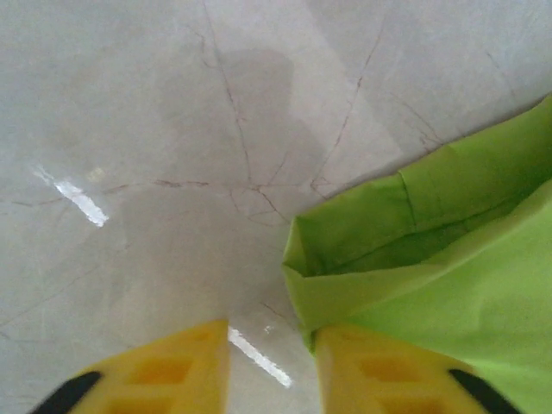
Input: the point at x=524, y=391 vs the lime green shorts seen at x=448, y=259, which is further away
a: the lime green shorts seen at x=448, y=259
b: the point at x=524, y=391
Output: b
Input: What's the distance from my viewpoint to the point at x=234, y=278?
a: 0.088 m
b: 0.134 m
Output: a
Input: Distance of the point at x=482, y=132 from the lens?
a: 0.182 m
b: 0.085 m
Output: b
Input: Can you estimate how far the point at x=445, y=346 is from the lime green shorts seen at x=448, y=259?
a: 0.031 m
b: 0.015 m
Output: a
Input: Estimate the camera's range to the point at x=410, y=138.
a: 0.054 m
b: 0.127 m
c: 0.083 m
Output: c
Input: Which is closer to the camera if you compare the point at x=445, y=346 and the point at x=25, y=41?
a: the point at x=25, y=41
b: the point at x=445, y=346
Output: a
